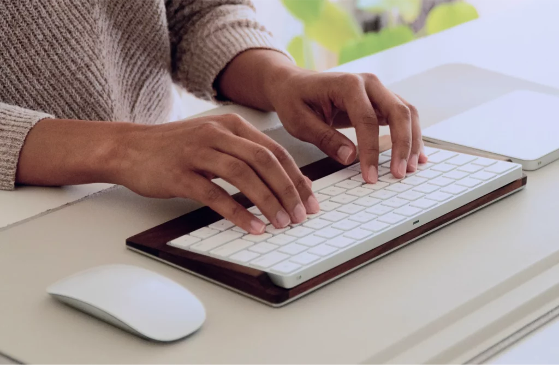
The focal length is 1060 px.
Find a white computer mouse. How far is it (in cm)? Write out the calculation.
Location: (133, 301)
Opposite edges: (52, 284), (204, 319)
Span in the image = √((204 − 52)² + (319 − 284)²) = 156 px
Actual span ≈ 10.8 cm
Distance = focal length × actual span ÷ span in the image = 1060 × 10.8 ÷ 156 = 73.4 cm
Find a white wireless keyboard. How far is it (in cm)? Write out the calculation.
Location: (355, 214)
Opposite edges: (167, 243), (517, 164)
Span in the image = √((517 − 167)² + (243 − 164)²) = 359 px
Actual span ≈ 28.4 cm
Distance = focal length × actual span ÷ span in the image = 1060 × 28.4 ÷ 359 = 83.9 cm
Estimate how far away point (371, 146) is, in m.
0.94
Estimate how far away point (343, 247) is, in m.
0.79
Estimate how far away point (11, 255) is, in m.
0.85
